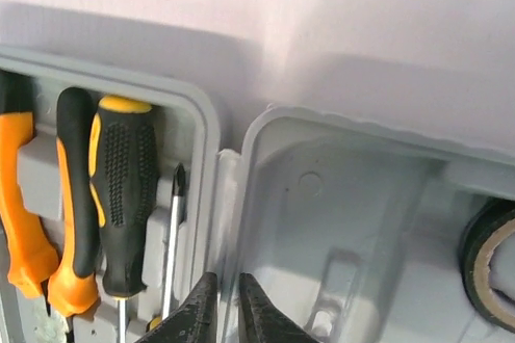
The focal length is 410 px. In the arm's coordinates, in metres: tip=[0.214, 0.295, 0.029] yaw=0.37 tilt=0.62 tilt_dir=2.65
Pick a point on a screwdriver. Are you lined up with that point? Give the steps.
Screwdriver: at (123, 150)
Where the gripper would land if it went straight down: (227, 279)
Offset right in the image ≈ -0.040 m
Offset up in the image ≈ 0.043 m
Image right, in the arm's axes = (cos(yaw), sin(yaw)) = (cos(0.37), sin(0.37)) = (0.932, 0.362)
Image up, in the arm's axes = (-sin(yaw), cos(yaw)) = (-0.362, 0.932)
Move = offset right * image right + offset up * image up = -0.040 * (0.932, 0.362) + 0.043 * (-0.362, 0.932) = (-0.053, 0.026) m
Target = tip + move = (0.214, 0.295) + (-0.053, 0.026) = (0.161, 0.321) m
Length of the move = sqrt((-0.053)^2 + 0.026^2) = 0.059 m
Lined up (within 0.02 m)? 0.059 >= 0.02, so no
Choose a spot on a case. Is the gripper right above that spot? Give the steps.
Case: at (345, 213)
Where the gripper would land if it went straight down: (227, 279)
Offset right in the image ≈ 0.036 m
Offset up in the image ≈ 0.026 m
Image right, in the arm's axes = (cos(yaw), sin(yaw)) = (cos(0.37), sin(0.37)) = (0.932, 0.362)
Image up, in the arm's axes = (-sin(yaw), cos(yaw)) = (-0.362, 0.932)
Move = offset right * image right + offset up * image up = 0.036 * (0.932, 0.362) + 0.026 * (-0.362, 0.932) = (0.024, 0.037) m
Target = tip + move = (0.214, 0.295) + (0.024, 0.037) = (0.238, 0.332) m
Length of the move = sqrt(0.024^2 + 0.037^2) = 0.044 m
Lined up (within 0.02 m)? 0.044 >= 0.02, so no
